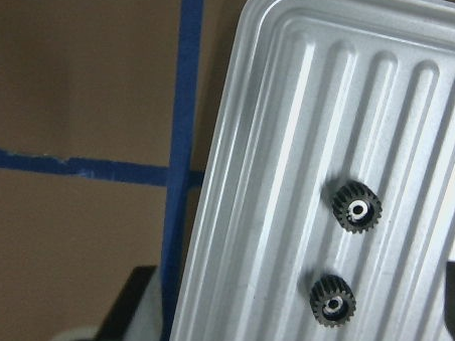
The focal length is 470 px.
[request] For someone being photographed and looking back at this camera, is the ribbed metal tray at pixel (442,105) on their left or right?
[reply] Left.
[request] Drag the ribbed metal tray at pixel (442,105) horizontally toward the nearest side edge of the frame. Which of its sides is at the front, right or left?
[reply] Right.
